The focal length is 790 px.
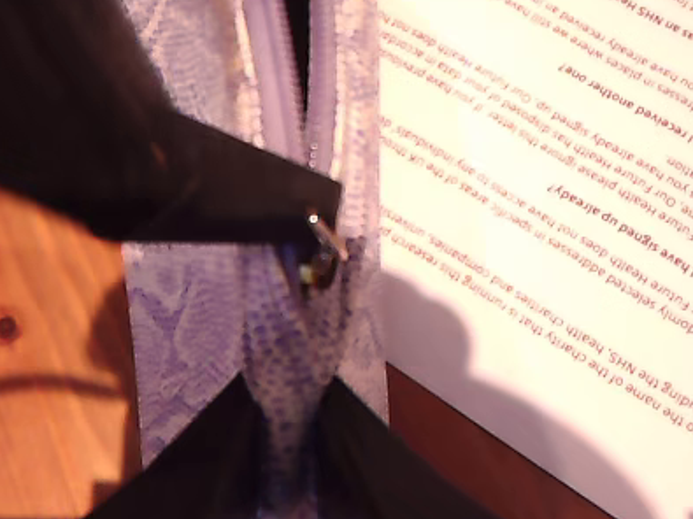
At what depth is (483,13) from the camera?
219mm

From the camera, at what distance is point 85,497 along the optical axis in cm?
19.2

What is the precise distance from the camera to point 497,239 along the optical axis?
0.674ft

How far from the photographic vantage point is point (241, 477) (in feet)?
0.339

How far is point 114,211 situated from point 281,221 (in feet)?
0.084

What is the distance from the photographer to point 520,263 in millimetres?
204

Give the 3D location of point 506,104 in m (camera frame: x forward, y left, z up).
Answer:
(0.213, -0.042, 0.041)

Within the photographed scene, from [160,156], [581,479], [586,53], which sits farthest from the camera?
[586,53]

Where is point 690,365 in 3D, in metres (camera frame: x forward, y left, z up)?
(0.199, -0.081, -0.025)

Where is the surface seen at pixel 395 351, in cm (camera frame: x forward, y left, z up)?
(19.9, -1.2, -2.3)

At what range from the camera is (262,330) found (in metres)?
0.109

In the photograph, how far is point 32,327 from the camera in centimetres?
20.1

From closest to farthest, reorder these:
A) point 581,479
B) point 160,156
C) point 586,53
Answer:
1. point 160,156
2. point 581,479
3. point 586,53

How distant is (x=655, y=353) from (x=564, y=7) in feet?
0.307

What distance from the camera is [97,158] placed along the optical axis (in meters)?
0.081

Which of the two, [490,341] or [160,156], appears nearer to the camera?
[160,156]

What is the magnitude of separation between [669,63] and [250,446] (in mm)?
164

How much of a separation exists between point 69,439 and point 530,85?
150mm

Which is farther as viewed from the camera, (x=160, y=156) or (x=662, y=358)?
(x=662, y=358)

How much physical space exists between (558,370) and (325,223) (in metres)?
0.109

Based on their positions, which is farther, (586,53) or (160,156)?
(586,53)

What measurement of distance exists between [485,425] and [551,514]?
24 mm

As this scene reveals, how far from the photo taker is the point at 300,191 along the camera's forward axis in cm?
10.6
